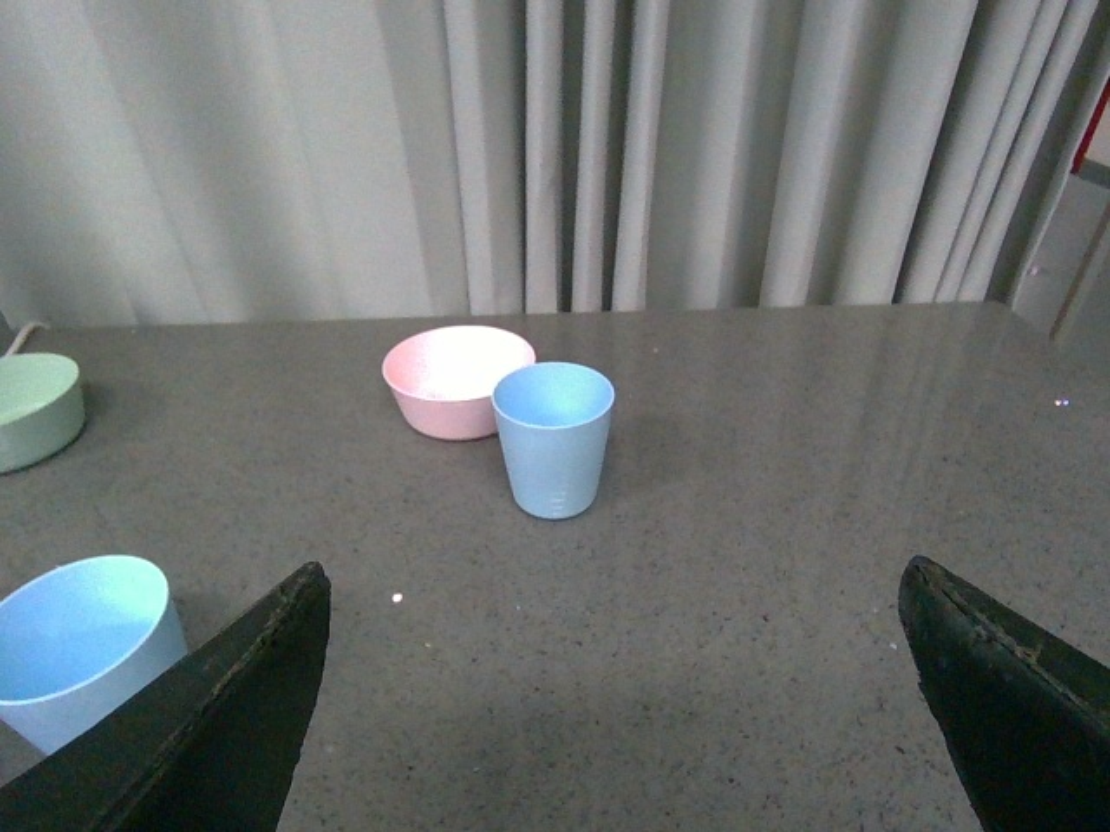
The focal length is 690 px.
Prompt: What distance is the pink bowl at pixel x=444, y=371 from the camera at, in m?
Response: 0.584 metres or so.

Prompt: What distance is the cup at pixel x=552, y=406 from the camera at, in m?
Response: 0.469 metres or so.

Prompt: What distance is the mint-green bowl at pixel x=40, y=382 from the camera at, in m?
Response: 0.552 metres or so.

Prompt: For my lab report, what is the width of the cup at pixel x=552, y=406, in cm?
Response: Looks like 6.5 centimetres.

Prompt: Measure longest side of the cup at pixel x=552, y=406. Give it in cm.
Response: Best guess, 10.3 centimetres.

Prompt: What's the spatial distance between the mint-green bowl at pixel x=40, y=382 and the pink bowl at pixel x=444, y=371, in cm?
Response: Close to 32.4 centimetres.

